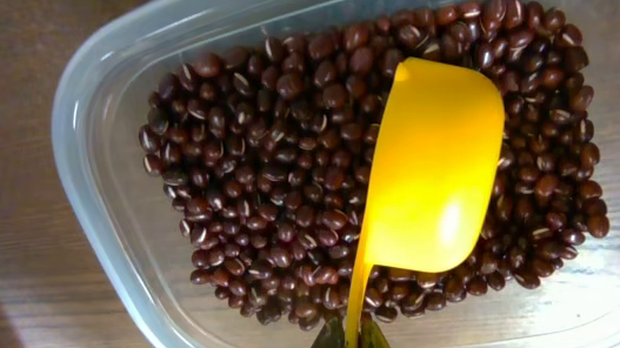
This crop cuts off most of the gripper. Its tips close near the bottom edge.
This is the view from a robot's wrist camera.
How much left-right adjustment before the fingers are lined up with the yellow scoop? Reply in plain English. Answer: Measured left/right from the fingertips, the yellow scoop sits 2.2 cm to the right.
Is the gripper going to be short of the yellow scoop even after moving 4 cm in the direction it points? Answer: No.
